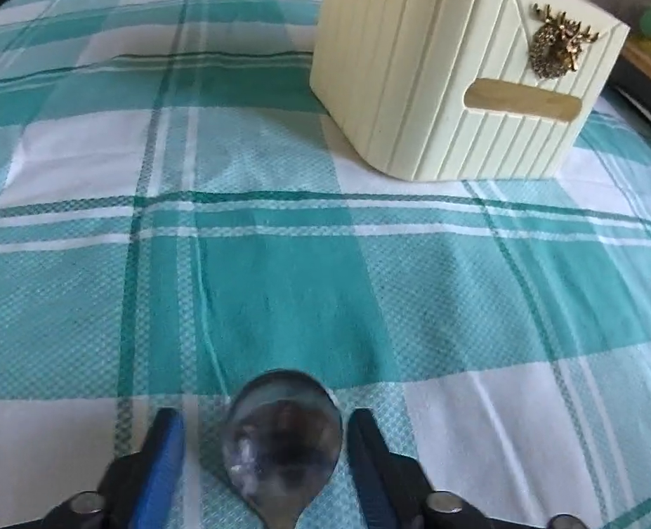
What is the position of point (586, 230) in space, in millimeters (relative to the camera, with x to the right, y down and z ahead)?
(167, -25, 239)

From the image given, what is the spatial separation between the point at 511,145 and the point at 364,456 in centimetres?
19.9

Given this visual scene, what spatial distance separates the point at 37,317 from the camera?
0.440 ft

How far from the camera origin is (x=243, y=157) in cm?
21.3

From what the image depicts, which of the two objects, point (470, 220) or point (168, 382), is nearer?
point (168, 382)

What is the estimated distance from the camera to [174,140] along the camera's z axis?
0.702ft

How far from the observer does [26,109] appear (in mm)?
222

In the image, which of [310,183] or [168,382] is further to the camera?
[310,183]

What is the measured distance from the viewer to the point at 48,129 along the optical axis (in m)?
0.208

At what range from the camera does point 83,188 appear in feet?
0.594

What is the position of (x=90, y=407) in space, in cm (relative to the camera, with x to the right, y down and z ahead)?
(-7.5, 4.5, 11.8)

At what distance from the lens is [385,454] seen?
9.4 cm

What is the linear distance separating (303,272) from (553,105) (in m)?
0.173

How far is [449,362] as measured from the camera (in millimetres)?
157

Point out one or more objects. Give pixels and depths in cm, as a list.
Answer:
- shiny steel spoon (284, 456): 10.7 cm

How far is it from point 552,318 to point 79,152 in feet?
0.819

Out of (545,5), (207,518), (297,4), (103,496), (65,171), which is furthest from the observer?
(297,4)

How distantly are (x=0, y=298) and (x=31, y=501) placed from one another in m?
0.083
